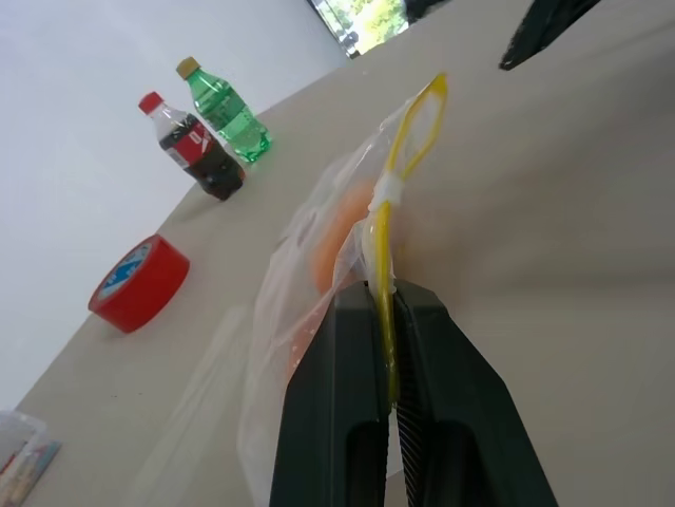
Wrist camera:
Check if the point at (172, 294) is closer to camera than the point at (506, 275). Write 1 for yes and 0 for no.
0
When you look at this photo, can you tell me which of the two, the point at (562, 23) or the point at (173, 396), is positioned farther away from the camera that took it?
the point at (173, 396)
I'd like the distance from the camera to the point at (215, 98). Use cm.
approximately 57.6 centimetres
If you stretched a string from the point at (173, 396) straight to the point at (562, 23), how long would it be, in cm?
approximately 33.0 centimetres
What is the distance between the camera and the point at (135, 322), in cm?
approximately 45.9 centimetres
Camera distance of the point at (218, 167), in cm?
approximately 56.9 centimetres
